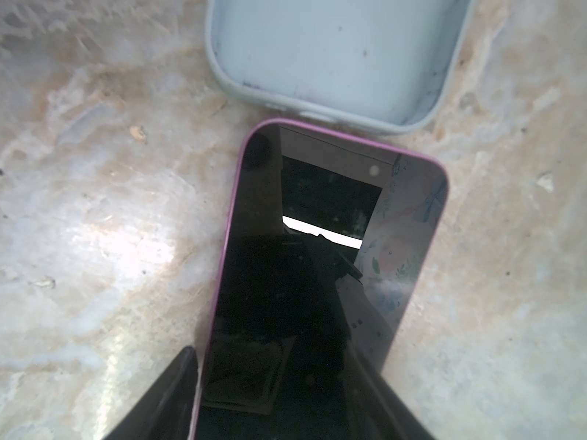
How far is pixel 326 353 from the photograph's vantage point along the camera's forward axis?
0.323 ft

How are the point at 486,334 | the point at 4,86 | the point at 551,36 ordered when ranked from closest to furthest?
the point at 4,86 → the point at 551,36 → the point at 486,334

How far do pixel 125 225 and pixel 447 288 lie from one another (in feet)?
0.424

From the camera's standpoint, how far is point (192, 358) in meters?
0.086

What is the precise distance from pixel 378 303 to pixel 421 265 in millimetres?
21

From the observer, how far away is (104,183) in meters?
0.077

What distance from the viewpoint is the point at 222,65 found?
0.250 ft

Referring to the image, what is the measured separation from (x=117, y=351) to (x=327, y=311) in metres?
0.082

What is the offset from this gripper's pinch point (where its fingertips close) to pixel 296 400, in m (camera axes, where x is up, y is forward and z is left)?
(-0.018, 0.007, -0.011)

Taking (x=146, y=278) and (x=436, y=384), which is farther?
(x=436, y=384)

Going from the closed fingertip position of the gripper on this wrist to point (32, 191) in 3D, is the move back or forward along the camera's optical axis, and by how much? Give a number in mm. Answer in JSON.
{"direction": "back", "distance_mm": 21}

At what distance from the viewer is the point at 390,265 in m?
0.096

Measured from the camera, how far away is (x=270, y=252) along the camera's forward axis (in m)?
0.085

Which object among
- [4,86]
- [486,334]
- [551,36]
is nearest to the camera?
[4,86]

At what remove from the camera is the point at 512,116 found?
9.9 cm

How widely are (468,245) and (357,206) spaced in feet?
0.181

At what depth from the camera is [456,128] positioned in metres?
0.096

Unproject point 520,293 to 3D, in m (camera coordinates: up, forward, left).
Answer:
(-0.030, 0.119, -0.099)

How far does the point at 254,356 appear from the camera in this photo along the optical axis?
3.70 inches

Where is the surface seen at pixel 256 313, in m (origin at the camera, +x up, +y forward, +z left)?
(-0.032, 0.090, 0.014)

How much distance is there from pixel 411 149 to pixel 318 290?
2.33 inches

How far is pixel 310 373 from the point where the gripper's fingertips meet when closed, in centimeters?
1.9

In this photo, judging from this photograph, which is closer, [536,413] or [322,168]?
[322,168]

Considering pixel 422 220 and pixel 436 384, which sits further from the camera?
pixel 436 384

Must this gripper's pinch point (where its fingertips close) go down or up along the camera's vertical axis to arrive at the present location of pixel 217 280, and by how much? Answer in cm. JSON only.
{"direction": "up", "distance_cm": 3.1}

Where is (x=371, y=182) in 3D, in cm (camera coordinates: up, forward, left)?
(1.2, 8.7, -2.6)
